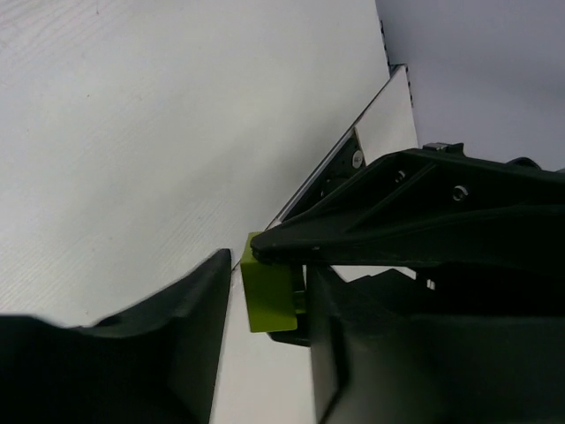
Q1. Which of these is closer to the viewer: the point at 529,155 or the point at 92,155?
A1. point at 92,155

Q2. Estimate how far from the lens the point at 460,206 is. Use m.
A2. 0.132

Q3. how far between the point at 342,298 and the point at 270,84
Use m.
A3. 0.360

Q4. Determine whether the point at 14,61 is located at a distance greater than 0.54 m from the camera. Reply YES or NO.
A4. NO

Q5. the depth at the point at 342,298? Use m.
A5. 0.092

